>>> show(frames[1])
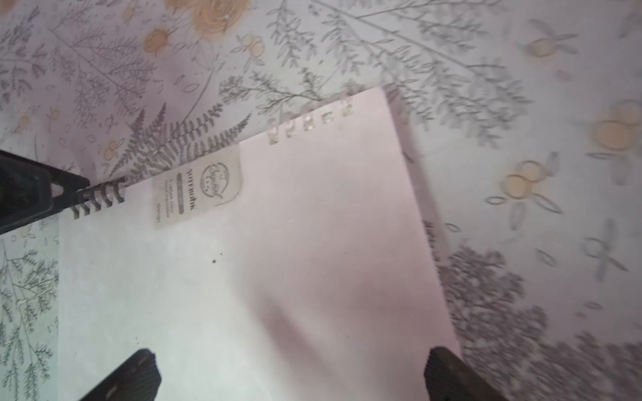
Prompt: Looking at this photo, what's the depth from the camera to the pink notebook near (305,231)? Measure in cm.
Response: About 14.0 centimeters from the camera.

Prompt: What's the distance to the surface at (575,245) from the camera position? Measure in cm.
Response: Looks like 11.7 centimeters.

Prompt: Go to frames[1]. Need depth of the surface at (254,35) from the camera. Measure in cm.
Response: The surface at (254,35) sits about 17.2 centimeters away.

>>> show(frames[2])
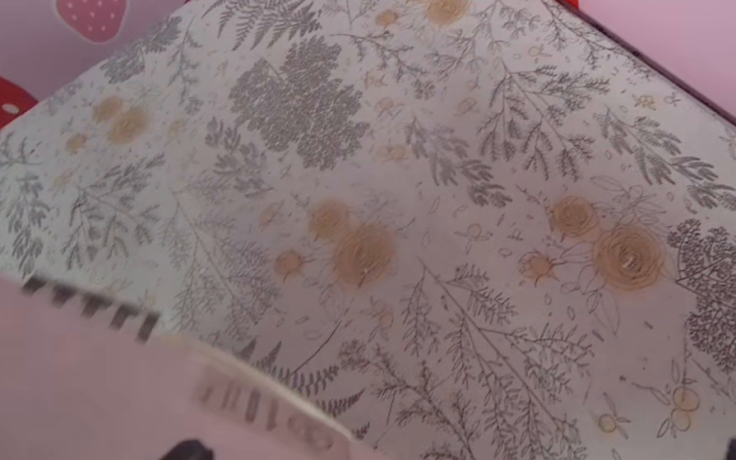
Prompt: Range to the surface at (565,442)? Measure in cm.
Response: Around 29.3 centimeters.

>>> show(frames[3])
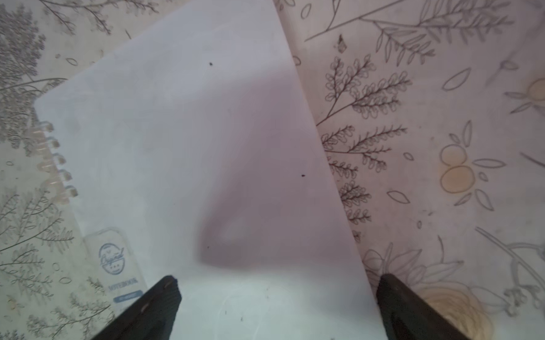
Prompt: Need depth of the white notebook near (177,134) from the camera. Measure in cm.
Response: Around 11.3 centimeters.

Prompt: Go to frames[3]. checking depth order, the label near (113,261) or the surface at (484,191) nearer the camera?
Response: That's the surface at (484,191).

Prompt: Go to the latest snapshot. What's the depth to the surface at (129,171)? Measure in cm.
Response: Roughly 12.1 centimeters.

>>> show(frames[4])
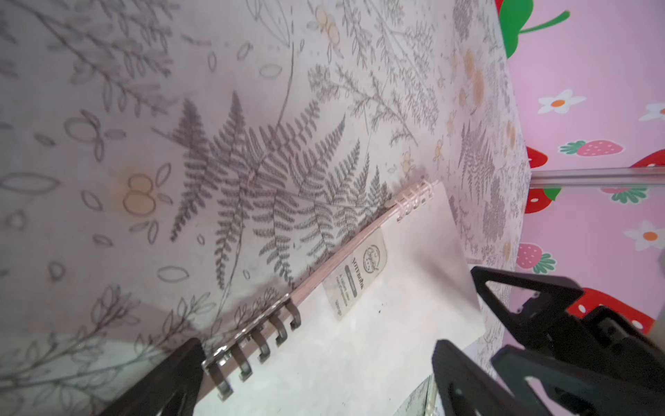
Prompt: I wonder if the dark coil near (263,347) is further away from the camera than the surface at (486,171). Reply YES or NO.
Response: NO

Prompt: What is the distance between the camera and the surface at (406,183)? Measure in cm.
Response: About 19.1 centimeters.

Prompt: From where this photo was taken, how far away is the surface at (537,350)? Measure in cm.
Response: 19.4 centimeters or so.

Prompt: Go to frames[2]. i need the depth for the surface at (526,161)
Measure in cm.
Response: Roughly 37.0 centimeters.

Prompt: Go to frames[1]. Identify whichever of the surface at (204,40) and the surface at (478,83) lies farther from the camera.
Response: The more distant is the surface at (204,40).

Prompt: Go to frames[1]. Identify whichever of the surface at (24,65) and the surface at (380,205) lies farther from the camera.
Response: The surface at (24,65) is deeper.

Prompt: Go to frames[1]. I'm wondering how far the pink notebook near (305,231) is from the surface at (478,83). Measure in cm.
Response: Close to 10.2 centimeters.

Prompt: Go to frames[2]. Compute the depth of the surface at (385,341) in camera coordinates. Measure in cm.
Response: Maybe 35.6 centimeters.

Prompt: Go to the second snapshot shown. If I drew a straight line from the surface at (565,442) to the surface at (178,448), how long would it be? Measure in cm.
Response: It's about 24.5 centimeters.

